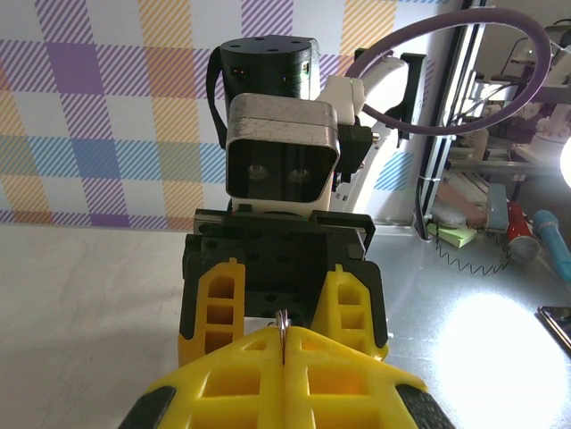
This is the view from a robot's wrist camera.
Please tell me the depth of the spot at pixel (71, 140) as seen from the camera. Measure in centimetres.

70.8 cm

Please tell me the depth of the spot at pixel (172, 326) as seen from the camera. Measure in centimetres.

50.7 cm

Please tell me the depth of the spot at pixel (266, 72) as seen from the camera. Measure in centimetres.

18.8 cm

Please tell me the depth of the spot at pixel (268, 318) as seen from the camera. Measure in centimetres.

19.9 cm

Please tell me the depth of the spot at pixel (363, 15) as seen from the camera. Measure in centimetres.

59.6 cm

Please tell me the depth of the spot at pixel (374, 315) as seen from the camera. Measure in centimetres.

15.0 cm

